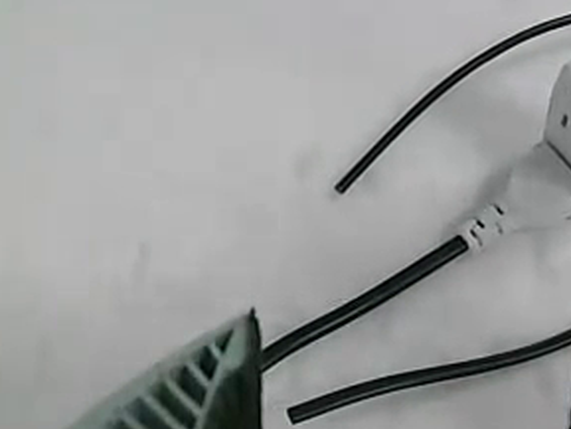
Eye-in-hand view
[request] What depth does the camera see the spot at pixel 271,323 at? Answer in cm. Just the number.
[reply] 22.4
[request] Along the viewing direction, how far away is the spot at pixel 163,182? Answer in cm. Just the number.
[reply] 23.9
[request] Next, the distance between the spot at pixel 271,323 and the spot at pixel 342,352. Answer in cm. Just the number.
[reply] 1.9
